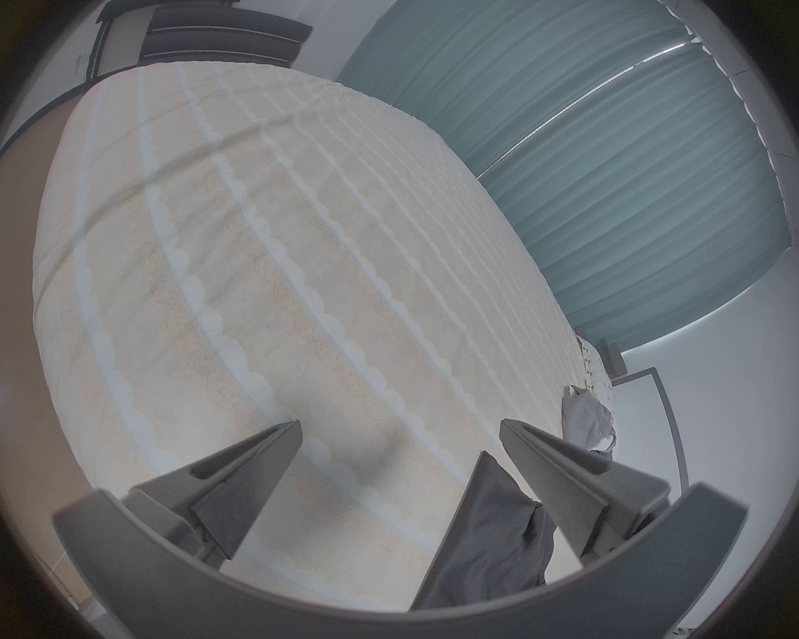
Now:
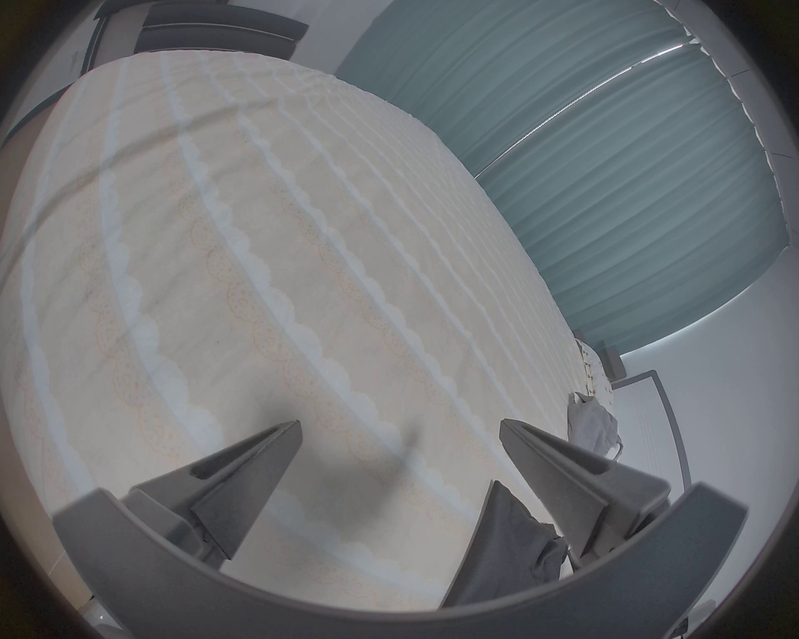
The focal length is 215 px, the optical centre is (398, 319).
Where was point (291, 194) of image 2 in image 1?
[314, 209]
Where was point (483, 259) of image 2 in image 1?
[480, 260]
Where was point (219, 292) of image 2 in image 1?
[267, 289]
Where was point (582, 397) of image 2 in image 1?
[577, 390]
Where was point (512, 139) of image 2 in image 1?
[514, 139]
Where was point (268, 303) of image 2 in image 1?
[303, 297]
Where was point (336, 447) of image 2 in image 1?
[355, 406]
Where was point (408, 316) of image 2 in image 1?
[411, 309]
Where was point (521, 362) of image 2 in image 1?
[514, 353]
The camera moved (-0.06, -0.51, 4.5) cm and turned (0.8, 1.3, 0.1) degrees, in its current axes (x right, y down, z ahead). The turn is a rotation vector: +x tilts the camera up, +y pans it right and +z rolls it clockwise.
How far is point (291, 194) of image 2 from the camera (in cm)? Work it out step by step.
Match in image 1: (314, 209)
Lens distortion: too large to triangulate
Depth by eye ≈ 16.5 cm
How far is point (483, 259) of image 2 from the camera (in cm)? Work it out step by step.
Match in image 1: (480, 260)
Lens distortion: small
With the camera's turn undone = (480, 260) rotated by (-0.8, -1.3, -0.1) degrees = (474, 264)
Shift in x = 474 - 483 = -9 px, too small to triangulate
Depth by eye ≈ 40.9 cm
